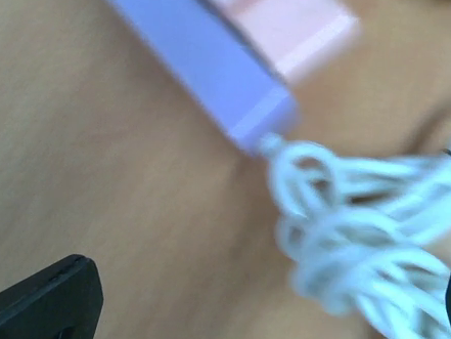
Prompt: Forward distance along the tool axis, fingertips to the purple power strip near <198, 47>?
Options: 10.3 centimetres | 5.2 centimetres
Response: 10.3 centimetres

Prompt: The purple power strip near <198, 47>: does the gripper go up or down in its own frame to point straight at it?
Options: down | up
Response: up

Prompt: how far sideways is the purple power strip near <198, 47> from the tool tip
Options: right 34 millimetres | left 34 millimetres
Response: left 34 millimetres

